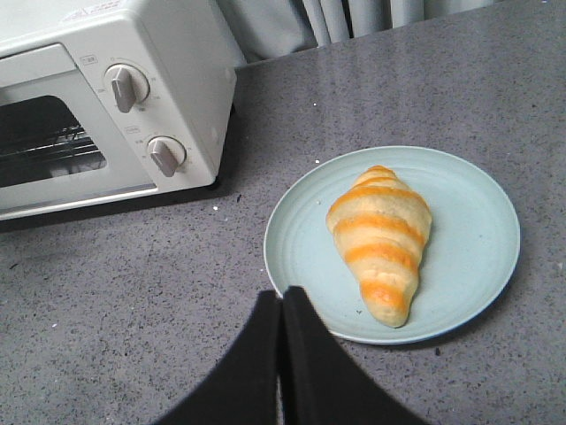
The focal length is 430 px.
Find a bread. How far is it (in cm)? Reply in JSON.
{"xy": [380, 240], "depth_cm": 32.1}
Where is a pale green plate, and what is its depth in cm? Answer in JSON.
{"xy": [469, 266], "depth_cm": 33.1}
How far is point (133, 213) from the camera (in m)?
0.49
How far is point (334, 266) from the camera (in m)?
0.36
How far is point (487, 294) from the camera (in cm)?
29.6
